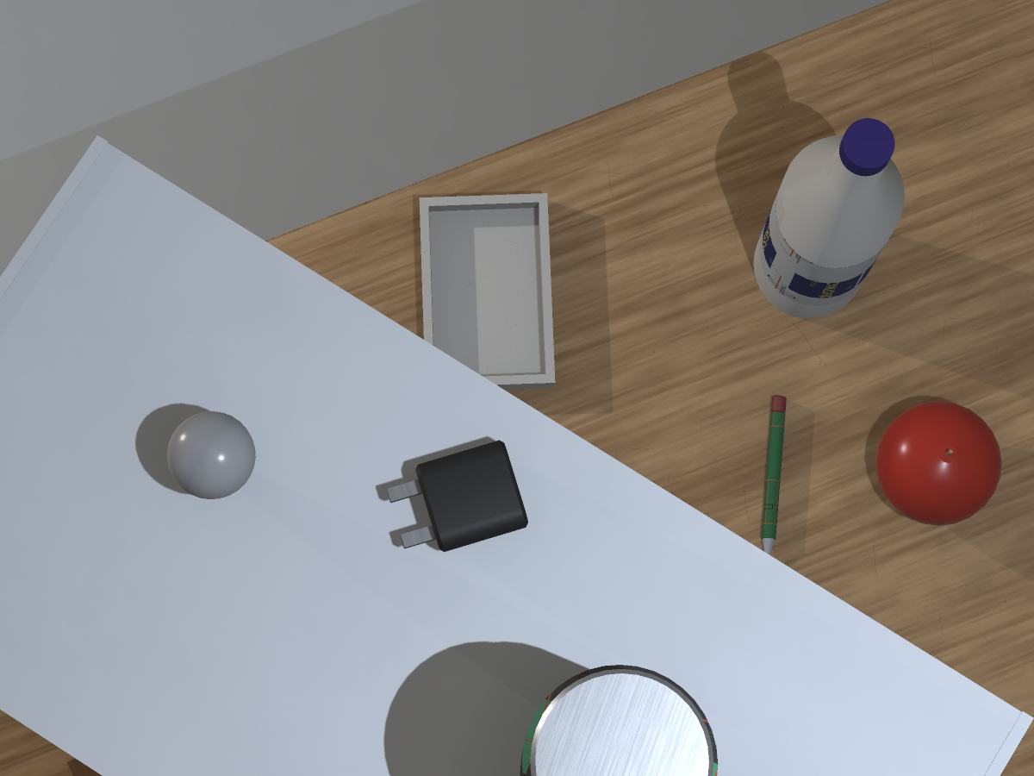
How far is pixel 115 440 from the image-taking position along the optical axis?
1221 mm

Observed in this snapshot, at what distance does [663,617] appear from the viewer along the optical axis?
1.21m

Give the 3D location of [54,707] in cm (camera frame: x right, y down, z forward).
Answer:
(-20.9, 14.5, 119.8)

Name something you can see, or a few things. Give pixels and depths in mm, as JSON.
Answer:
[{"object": "ball", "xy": [211, 455], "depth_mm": 1180}, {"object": "charger", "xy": [465, 497], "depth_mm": 1199}]

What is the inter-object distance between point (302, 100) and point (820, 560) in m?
1.15

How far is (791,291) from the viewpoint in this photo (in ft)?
5.75

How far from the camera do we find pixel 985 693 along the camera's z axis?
3.944 feet

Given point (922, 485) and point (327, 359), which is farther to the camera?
point (922, 485)

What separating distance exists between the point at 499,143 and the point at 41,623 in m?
1.61

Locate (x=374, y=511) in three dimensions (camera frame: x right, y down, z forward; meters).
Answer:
(-0.065, 0.057, 1.216)

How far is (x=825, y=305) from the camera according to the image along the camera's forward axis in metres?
1.77

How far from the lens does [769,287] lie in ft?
5.87

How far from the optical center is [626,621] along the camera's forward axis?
47.52 inches

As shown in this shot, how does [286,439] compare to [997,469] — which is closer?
[286,439]

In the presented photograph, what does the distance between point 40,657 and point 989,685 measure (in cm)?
77.9

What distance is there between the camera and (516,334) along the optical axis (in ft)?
5.92

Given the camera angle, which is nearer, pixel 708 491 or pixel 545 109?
pixel 708 491

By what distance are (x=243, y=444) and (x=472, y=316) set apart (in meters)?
0.63
